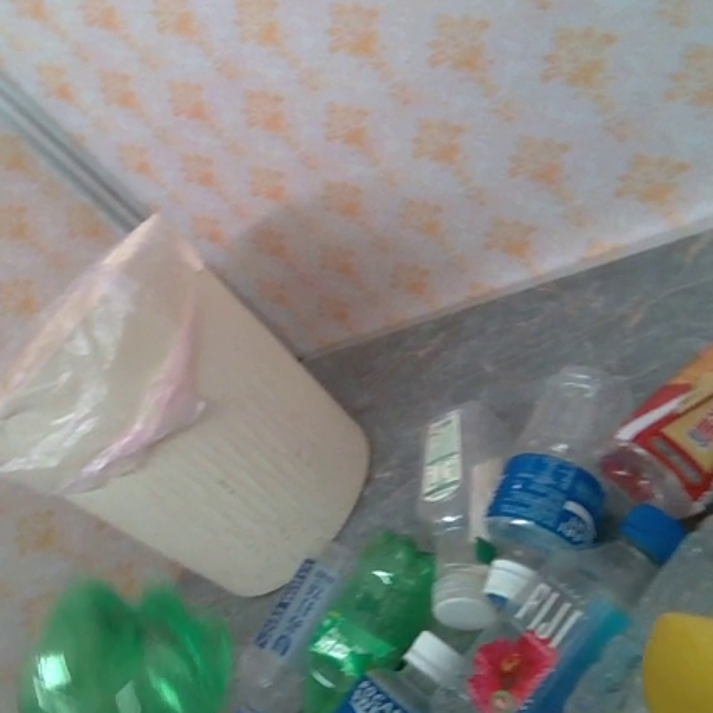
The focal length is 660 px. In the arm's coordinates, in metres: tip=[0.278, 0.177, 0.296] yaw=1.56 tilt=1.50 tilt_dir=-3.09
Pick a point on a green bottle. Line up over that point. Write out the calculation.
Green bottle: pixel (379, 611)
Going straight down, the gripper lands: below the image
Gap right in the image ≈ -0.151 m
Gap up in the image ≈ 0.235 m
Image right, in the arm's axes = (cos(yaw), sin(yaw)) = (cos(1.56), sin(1.56)) = (0.011, 1.000)
Image up, in the arm's axes = (-sin(yaw), cos(yaw)) = (-1.000, 0.011)
Move = gap right × image right + gap up × image up = -0.151 × (0.011, 1.000) + 0.235 × (-1.000, 0.011) = (-0.237, -0.148) m
Target = tip + move = (0.278, 0.177) + (-0.237, -0.148) = (0.041, 0.029) m
Length of the move = √((-0.237)² + (-0.148)²) = 0.279 m
Already lined up (within 0.02 m)? 0.279 ≥ 0.02, so no
